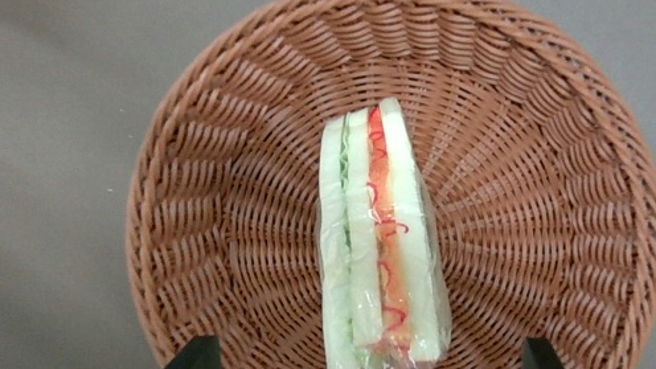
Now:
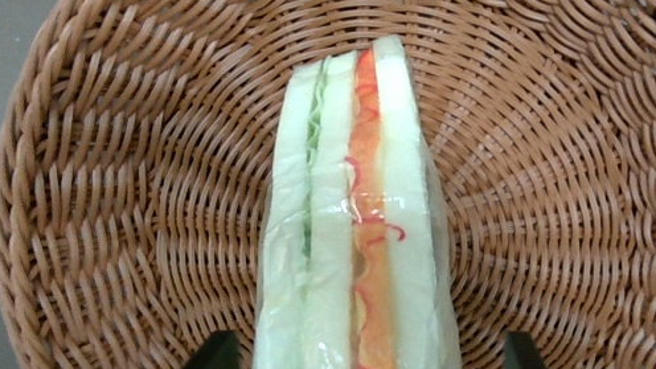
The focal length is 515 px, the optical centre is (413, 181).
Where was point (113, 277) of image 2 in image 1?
[202, 276]
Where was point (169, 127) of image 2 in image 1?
[236, 167]
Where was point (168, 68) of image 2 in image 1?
[236, 126]
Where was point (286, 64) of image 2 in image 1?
[318, 118]
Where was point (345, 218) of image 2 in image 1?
[371, 221]
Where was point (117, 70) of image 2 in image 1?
[204, 131]
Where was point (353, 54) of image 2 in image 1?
[366, 111]
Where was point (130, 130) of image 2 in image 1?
[211, 171]
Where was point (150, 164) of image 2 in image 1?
[223, 194]
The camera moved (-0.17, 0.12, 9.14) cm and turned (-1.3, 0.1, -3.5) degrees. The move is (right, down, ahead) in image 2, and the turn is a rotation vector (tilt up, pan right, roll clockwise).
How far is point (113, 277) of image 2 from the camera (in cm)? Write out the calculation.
Same point in image 1: (202, 276)
Lens distortion: small
Corrected for the turn = (202, 276) rotated by (1.3, -0.1, 3.5) degrees = (197, 251)
Shift in x = 197 - 113 = 84 px
Pixels from centre = 197 - 413 = -216 px
Depth = (focal length * move right - pixels from centre * move ahead) / shift = (515 * (-0.17) - (-216) * 9.14) / 84 = (-87.55 - (-1974.24)) / 84 = 1886.69 / 84 = 22.5 cm
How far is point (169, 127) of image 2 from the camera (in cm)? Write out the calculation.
Same point in image 1: (236, 167)
Lens distortion: small
Corrected for the turn = (236, 167) rotated by (1.3, -0.1, 3.5) degrees = (236, 144)
Shift in x = 236 - 169 = 67 px
Pixels from centre = 236 - 413 = -177 px
Depth = (focal length * move right - pixels from centre * move ahead) / shift = (515 * (-0.17) - (-177) * 9.14) / 67 = (-87.55 - (-1617.78)) / 67 = 1530.23 / 67 = 22.8 cm
